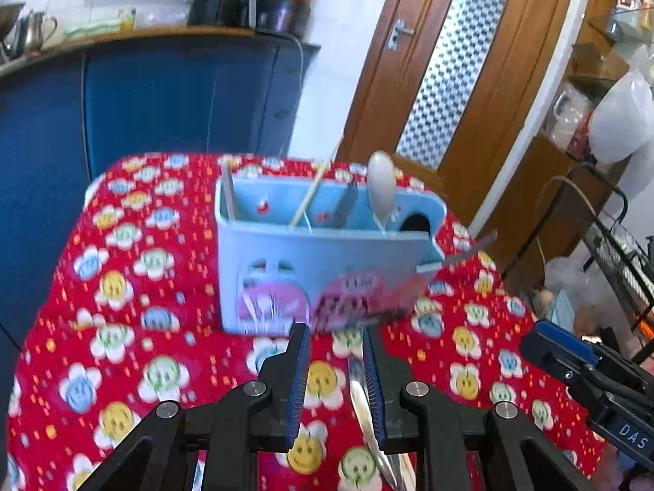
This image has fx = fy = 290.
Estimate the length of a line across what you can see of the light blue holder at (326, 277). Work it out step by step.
Physical size ≈ 12.3 cm
Edges: (326, 331), (331, 181)
Apparent size = √((331 - 326)² + (331 - 181)²) = 150 px
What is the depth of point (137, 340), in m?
0.18
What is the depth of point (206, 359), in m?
0.20
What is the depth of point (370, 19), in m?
1.10
